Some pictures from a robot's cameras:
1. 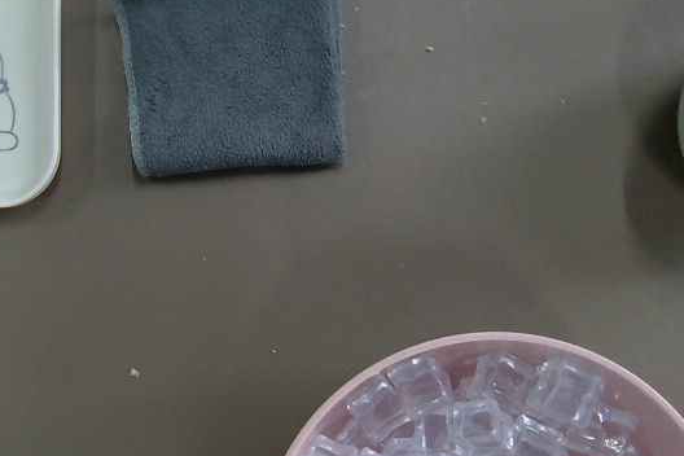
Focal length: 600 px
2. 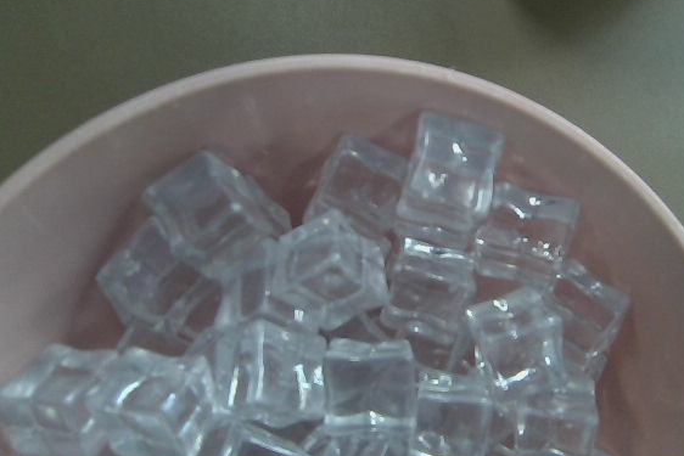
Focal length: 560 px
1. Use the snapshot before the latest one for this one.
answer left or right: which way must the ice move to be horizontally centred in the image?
left
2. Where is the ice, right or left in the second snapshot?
right
